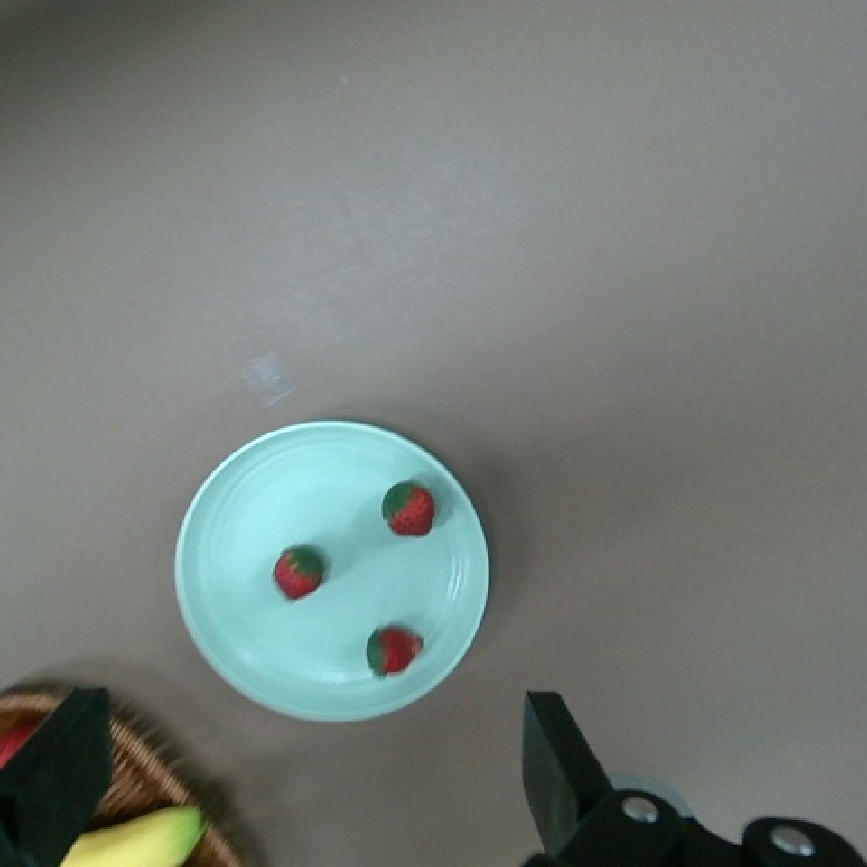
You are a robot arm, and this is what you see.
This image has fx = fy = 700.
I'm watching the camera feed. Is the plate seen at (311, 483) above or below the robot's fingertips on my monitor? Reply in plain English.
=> The plate seen at (311, 483) appears above the robot's fingertips in the picture.
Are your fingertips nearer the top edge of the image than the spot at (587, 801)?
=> Yes.
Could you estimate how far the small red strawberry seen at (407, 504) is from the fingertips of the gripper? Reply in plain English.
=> The small red strawberry seen at (407, 504) is 26 cm away.
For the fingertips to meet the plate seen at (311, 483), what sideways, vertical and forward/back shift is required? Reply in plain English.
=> Travel 2 cm to the left, 1 cm up and 29 cm forward.
